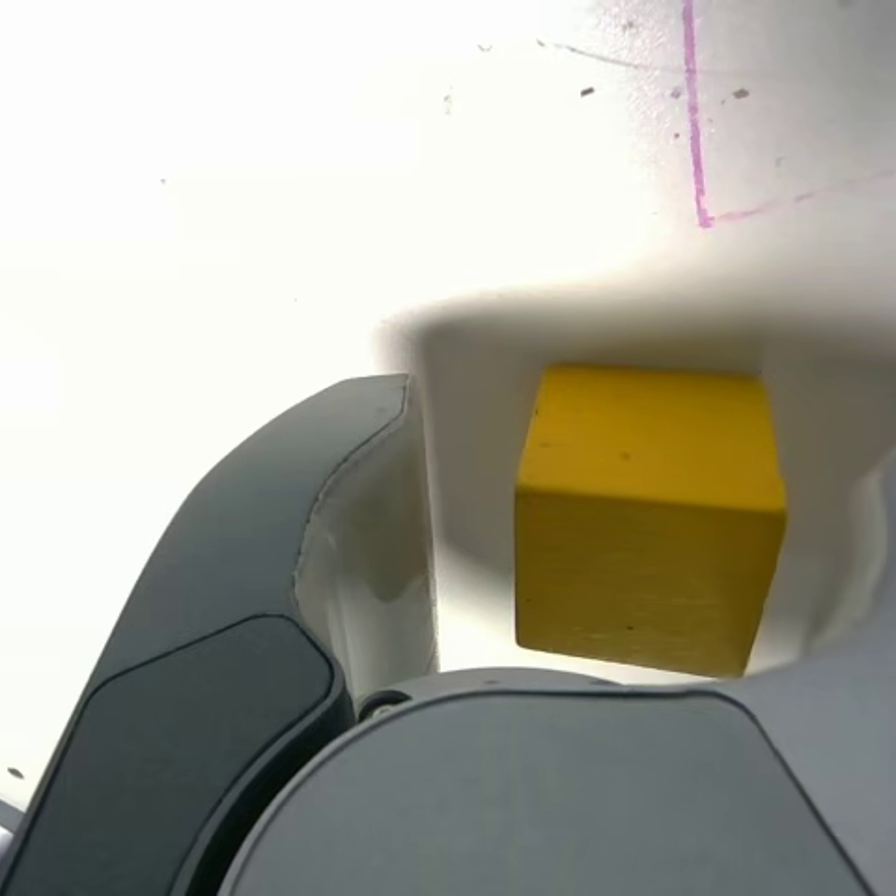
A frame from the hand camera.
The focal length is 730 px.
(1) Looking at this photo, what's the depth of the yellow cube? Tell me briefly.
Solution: From the viewpoint of this photo, the yellow cube is 0.112m away.
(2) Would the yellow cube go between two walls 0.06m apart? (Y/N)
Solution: Y
